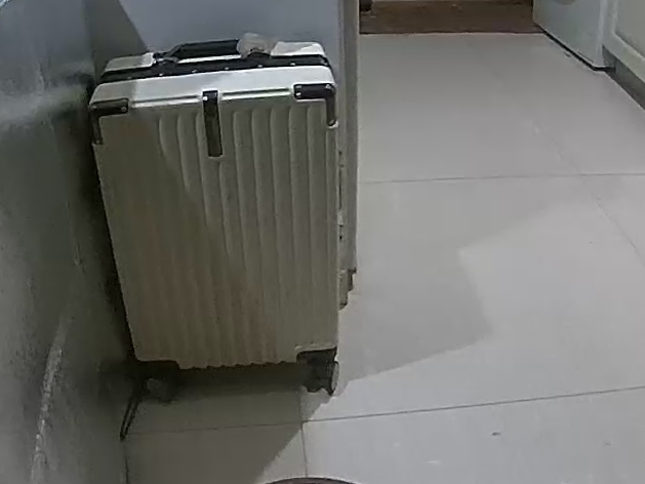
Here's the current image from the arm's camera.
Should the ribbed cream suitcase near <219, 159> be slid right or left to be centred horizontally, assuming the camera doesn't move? Right
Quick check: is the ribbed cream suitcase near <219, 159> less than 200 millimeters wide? No
